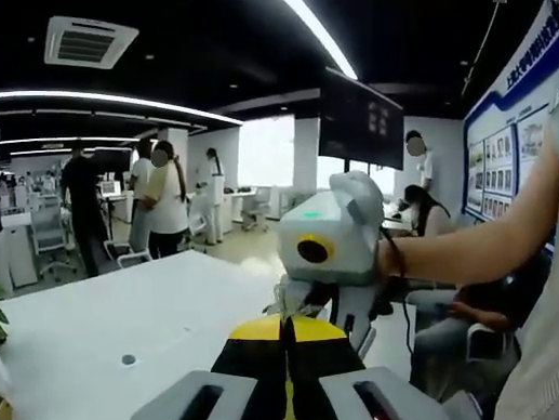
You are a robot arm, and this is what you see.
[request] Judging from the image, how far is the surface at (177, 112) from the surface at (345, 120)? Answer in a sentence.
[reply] The estimated distance from the surface at (345, 120) to the surface at (177, 112) is 5.72 metres.
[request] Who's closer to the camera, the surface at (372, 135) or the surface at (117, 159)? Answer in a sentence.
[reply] Of the surface at (372, 135) and the surface at (117, 159), the shallower in depth is the surface at (372, 135).
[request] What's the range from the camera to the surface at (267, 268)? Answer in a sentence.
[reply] The surface at (267, 268) has a depth from the camera of 2.93 metres.
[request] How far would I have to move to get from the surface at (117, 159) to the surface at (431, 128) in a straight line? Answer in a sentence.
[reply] The distance separating the surface at (117, 159) and the surface at (431, 128) is roughly 5.45 metres.
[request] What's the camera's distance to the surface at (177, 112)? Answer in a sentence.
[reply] From where the picture was taken, the surface at (177, 112) is about 5.20 metres away.
